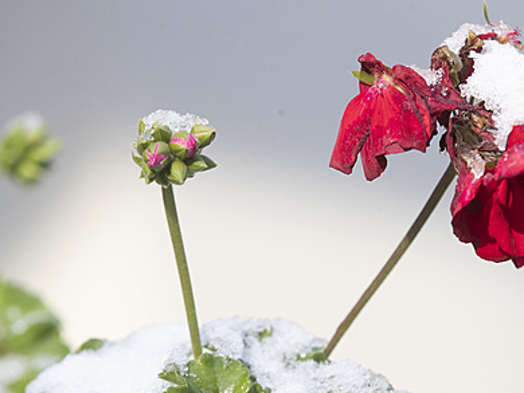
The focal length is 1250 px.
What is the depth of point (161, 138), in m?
0.42
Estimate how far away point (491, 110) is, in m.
0.41
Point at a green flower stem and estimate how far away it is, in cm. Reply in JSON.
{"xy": [394, 256], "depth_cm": 44.5}
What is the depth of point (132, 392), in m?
0.46
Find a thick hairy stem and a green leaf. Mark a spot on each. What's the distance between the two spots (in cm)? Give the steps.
Thick hairy stem: at (182, 268), depth ≈ 43.6 cm
Green leaf: at (218, 386), depth ≈ 45.1 cm
Gap in the image plane ≈ 4.4 cm
Depth gap = 45.1 - 43.6 = 1.5 cm
Distance = √(gap in the image plane² + depth gap²) = √(4.4² + 1.5²) = 4.6 cm
